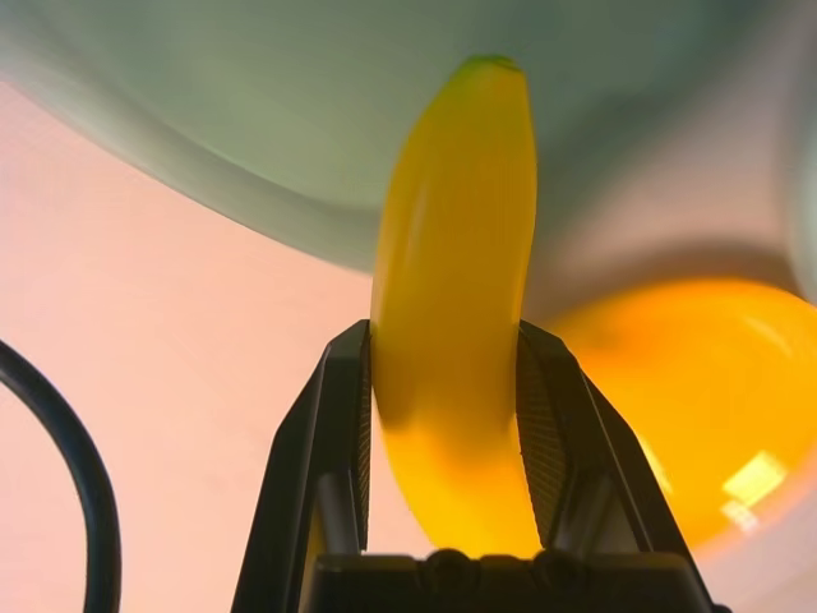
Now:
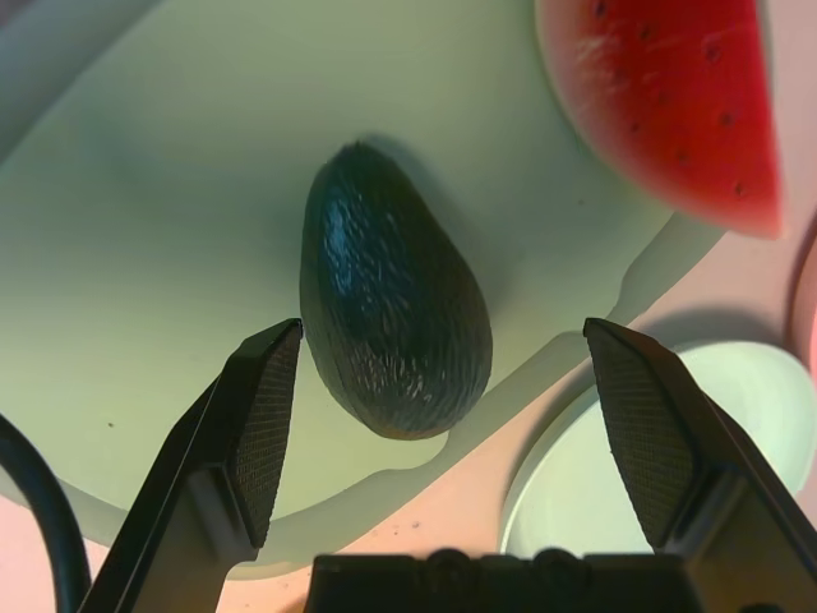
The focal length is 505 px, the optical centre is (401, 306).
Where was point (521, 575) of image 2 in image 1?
on the gripper
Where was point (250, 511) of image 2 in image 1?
on the gripper
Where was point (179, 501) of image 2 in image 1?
on the gripper
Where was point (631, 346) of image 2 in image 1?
on the gripper
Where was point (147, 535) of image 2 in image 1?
on the gripper
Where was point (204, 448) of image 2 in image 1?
on the gripper
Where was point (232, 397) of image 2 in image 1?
on the gripper
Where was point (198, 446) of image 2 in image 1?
on the gripper
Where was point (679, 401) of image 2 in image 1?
on the gripper
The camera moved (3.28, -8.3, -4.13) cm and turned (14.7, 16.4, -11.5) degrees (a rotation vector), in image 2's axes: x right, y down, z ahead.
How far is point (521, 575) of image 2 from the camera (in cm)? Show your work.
In image 1: it moves with the camera, so can't triangulate
Depth: about 6.1 cm
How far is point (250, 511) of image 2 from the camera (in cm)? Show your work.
In image 1: it moves with the camera, so can't triangulate
Depth: about 8.8 cm
